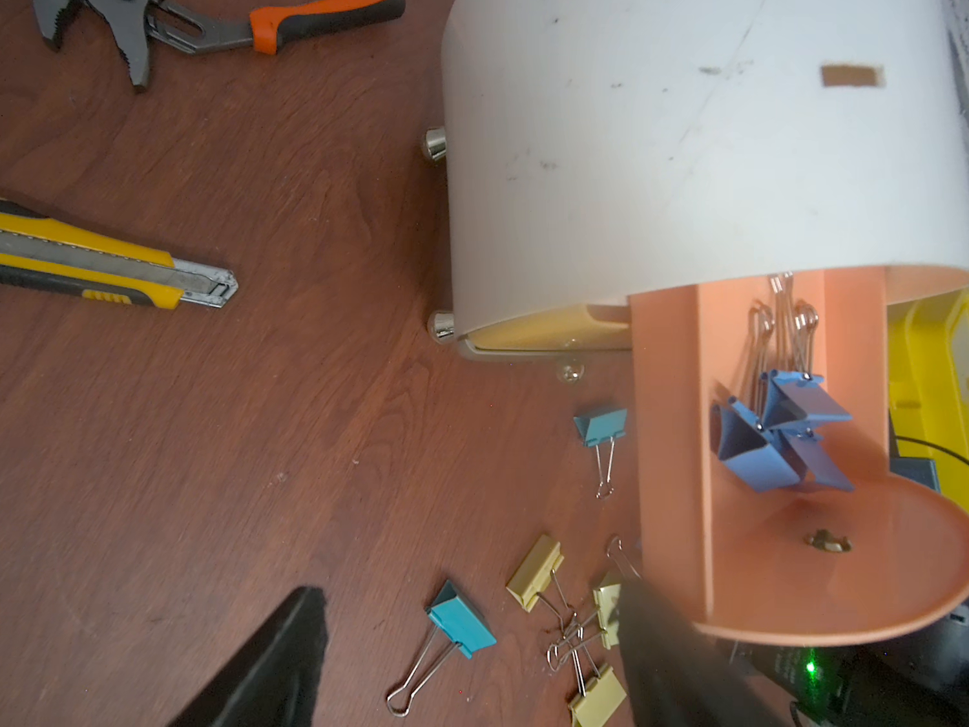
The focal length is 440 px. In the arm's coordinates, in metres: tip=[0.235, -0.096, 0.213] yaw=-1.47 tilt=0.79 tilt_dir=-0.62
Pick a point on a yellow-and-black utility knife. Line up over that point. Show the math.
Yellow-and-black utility knife: pixel (86, 260)
Going straight down, the gripper lands at: (289, 466)
Gap right in the image ≈ -0.098 m
Gap up in the image ≈ 0.101 m
Image right, in the arm's axes = (cos(yaw), sin(yaw)) = (cos(-1.47), sin(-1.47)) = (0.101, -0.995)
Image up, in the arm's axes = (-sin(yaw), cos(yaw)) = (0.995, 0.101)
Move = gap right × image right + gap up × image up = -0.098 × (0.101, -0.995) + 0.101 × (0.995, 0.101) = (0.091, 0.108) m
New position = tip + move = (0.235, -0.096) + (0.091, 0.108) = (0.326, 0.012) m
Length of the move = √(0.091² + 0.108²) = 0.141 m
Lined up already (within 0.02 m)? 0.141 ≥ 0.02, so no
